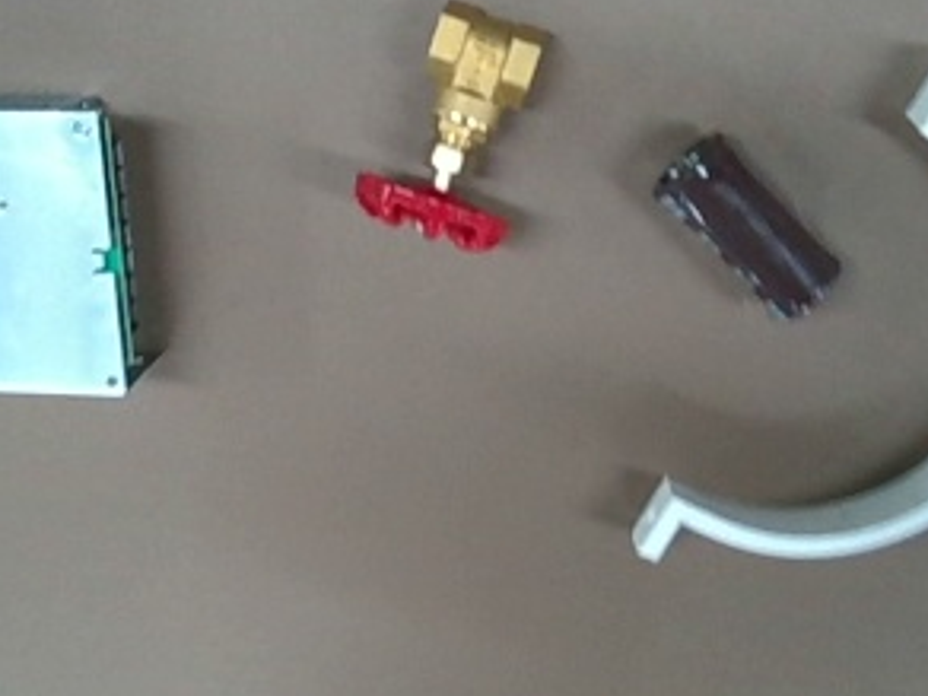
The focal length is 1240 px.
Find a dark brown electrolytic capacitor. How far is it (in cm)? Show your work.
Pixel: (707, 189)
Endpoints: (679, 156), (820, 298)
Apparent span = √((820 - 679)² + (298 - 156)²) = 200 px
Real span ≈ 6.6 cm
Distance from the camera = focal length × real span / apparent span = 1240 × 6.6 / 200 = 40.9 cm
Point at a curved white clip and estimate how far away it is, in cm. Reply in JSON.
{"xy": [881, 516], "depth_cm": 43.2}
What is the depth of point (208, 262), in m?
0.45
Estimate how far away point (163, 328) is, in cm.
45.6
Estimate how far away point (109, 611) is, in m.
0.50
